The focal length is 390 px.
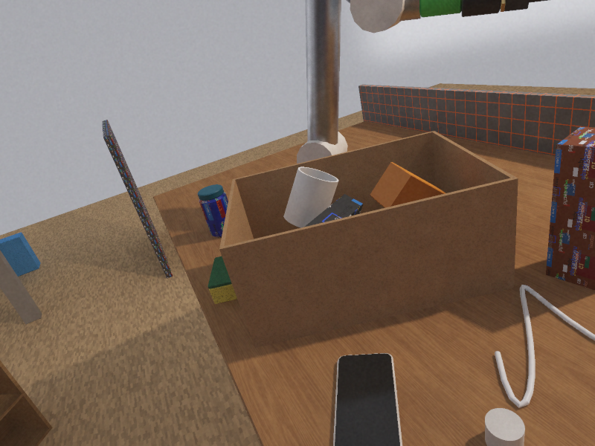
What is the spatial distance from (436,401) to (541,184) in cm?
57.6

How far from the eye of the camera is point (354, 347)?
20.69 inches

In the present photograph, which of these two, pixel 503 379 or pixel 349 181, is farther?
pixel 349 181

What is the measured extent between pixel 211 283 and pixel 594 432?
0.530 metres

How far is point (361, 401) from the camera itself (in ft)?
1.451

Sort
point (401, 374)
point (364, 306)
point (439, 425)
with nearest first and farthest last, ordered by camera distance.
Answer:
point (439, 425), point (401, 374), point (364, 306)

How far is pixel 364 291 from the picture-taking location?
0.538 metres

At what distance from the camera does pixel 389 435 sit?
1.315ft

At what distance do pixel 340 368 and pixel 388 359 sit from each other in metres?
0.061

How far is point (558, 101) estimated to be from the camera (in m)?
0.848

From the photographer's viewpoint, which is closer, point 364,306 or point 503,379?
point 503,379

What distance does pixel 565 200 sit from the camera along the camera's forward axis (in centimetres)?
49.9

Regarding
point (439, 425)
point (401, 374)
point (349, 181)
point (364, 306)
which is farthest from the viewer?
point (349, 181)

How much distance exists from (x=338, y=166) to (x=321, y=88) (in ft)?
0.739

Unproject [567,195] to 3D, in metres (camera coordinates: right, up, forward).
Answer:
(0.342, 0.034, 0.495)

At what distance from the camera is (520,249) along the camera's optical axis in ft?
2.072

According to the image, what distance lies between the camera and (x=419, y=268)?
52.9 centimetres

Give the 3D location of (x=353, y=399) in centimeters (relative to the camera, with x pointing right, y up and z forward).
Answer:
(6.4, -20.1, 44.6)

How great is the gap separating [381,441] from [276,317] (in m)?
0.208

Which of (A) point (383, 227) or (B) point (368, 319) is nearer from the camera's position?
(A) point (383, 227)

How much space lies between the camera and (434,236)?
0.509m

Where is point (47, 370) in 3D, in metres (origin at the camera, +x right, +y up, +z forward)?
(-1.353, -0.798, 2.117)

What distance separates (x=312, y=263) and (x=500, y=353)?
24.6cm
